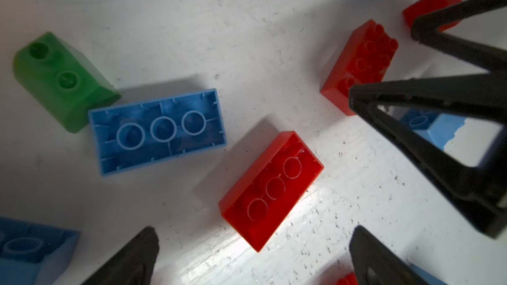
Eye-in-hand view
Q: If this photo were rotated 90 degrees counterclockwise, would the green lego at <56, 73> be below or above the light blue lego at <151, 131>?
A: below
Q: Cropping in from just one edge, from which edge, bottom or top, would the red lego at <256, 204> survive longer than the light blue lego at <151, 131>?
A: top
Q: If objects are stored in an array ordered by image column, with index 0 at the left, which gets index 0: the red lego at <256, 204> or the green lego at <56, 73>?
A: the green lego
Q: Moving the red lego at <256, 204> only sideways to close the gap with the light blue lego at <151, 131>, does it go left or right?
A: left
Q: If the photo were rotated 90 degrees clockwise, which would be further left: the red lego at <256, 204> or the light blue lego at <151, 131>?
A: the red lego
